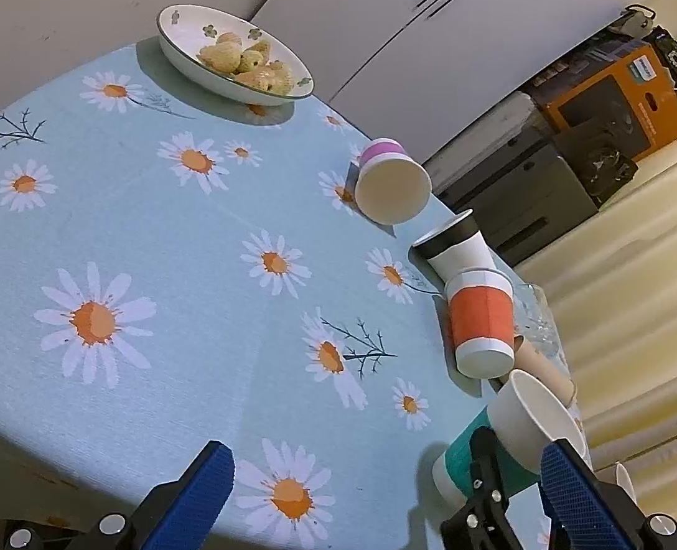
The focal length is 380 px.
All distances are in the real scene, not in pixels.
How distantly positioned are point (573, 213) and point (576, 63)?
66.3cm

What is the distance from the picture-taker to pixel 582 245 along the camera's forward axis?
117.6 cm

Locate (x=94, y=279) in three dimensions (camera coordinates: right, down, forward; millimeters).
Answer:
(-128, -3, 173)

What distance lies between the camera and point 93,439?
13.0cm

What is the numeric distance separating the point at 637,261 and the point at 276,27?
1.598 metres

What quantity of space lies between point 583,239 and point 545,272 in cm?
19.1

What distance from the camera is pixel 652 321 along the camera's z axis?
2.856 feet

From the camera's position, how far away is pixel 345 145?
462 mm

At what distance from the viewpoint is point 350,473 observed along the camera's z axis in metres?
0.204

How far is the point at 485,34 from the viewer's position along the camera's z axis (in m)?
1.244

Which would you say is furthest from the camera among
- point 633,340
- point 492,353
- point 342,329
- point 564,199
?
point 564,199

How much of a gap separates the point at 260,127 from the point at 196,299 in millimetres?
220

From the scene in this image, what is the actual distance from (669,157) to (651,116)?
0.570ft

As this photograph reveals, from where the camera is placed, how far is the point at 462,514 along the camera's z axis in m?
0.152

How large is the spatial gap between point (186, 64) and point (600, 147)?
4.230 ft

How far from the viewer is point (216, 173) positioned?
281mm

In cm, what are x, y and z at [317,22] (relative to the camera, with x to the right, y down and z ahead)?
(-12.1, -102.1, 130.8)

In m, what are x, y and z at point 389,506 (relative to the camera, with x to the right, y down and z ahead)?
(0.028, 0.141, 0.204)

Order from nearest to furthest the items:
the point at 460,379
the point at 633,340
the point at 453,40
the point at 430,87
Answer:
the point at 460,379, the point at 633,340, the point at 453,40, the point at 430,87

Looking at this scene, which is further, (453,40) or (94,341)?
(453,40)

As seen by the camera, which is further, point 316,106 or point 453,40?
point 453,40

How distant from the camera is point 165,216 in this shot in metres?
0.228

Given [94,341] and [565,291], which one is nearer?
[94,341]
